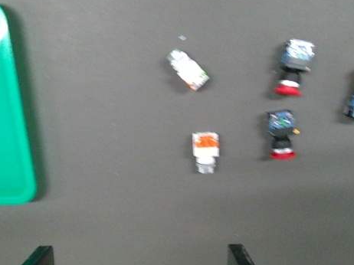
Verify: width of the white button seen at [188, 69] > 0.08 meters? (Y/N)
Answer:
N.
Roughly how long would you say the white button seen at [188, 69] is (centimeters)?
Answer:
6.8 centimeters.
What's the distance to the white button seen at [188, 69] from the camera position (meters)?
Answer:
0.436 meters.
